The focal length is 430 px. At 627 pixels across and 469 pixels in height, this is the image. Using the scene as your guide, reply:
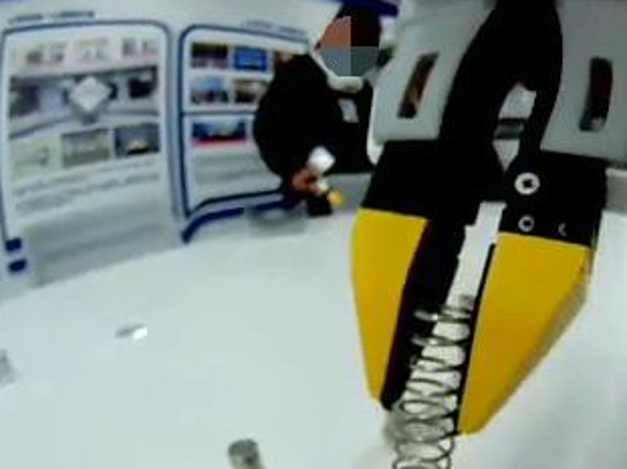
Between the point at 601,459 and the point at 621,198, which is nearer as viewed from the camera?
the point at 621,198

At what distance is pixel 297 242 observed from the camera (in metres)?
0.945

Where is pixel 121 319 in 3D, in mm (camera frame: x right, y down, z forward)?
(-253, 95, 512)

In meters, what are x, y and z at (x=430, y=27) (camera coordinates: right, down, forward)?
(0.032, -0.067, 0.121)

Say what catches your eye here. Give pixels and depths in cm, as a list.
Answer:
- spring [434,407]: 8.9 cm

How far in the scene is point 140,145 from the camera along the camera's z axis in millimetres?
2073

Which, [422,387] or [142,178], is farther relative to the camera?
[142,178]

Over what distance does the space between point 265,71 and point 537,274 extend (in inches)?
106.17

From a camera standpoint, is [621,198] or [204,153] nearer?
[621,198]

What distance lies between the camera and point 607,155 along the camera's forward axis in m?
0.076

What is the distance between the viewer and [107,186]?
6.489ft

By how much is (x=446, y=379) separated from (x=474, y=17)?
10.5 centimetres

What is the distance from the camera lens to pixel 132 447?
229 mm

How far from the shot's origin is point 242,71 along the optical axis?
244.1 cm

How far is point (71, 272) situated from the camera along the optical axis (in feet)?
3.053

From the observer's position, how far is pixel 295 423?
9.53 inches

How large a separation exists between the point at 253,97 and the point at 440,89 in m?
2.553

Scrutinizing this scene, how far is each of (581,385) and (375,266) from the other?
0.755 feet
